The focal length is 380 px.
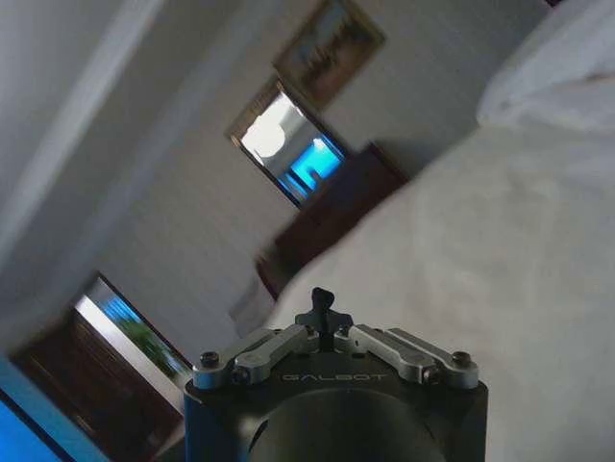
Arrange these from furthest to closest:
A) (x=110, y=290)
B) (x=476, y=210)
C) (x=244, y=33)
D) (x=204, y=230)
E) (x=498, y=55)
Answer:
(x=110, y=290) → (x=204, y=230) → (x=244, y=33) → (x=498, y=55) → (x=476, y=210)

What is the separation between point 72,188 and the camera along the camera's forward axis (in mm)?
3293

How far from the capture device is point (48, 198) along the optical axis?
3.121 m

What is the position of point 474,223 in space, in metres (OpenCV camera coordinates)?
(0.238, -0.015, 0.525)

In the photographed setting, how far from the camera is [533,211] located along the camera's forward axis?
428mm

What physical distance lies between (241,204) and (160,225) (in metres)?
0.975

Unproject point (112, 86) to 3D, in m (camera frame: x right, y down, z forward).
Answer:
(-1.378, -1.073, 2.704)

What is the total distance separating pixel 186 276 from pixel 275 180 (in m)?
1.500

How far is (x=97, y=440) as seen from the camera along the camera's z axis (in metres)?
4.016

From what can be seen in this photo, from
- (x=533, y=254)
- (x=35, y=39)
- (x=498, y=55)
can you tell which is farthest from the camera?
(x=498, y=55)

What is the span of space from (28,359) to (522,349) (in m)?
5.093

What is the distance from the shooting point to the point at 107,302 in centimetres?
450.9

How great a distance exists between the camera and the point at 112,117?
2982 mm

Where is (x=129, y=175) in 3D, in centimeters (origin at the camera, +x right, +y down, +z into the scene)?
(-177.5, -59.9, 382.6)

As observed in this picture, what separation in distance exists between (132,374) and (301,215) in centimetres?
312.7

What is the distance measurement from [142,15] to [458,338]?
2.853 metres

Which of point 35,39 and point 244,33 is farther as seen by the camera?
point 244,33

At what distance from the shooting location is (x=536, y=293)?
1.069 feet

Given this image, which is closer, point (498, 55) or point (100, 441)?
point (498, 55)

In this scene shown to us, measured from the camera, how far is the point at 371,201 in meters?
2.948

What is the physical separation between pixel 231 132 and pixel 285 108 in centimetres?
57.8

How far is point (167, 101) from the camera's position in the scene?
342.8cm

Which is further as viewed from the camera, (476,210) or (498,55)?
(498,55)
